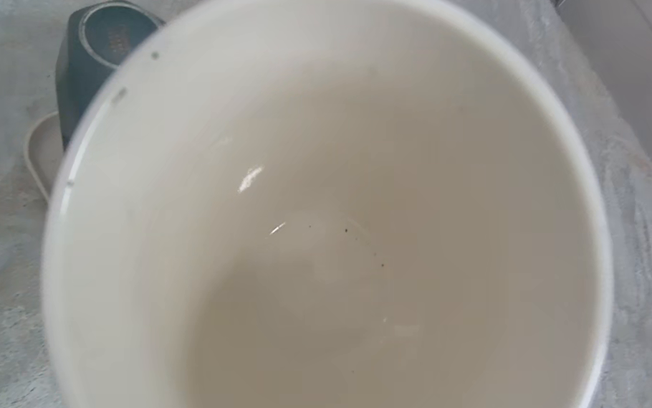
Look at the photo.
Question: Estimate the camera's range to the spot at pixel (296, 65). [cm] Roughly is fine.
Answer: 8 centimetres

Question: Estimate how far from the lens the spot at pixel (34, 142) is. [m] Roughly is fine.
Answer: 0.35 metres

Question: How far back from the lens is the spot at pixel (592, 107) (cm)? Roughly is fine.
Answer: 63 centimetres

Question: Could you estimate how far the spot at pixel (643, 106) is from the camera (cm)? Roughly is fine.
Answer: 68 centimetres

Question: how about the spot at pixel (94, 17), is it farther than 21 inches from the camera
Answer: nope

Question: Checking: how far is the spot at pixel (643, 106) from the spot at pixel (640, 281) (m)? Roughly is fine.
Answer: 0.28 metres

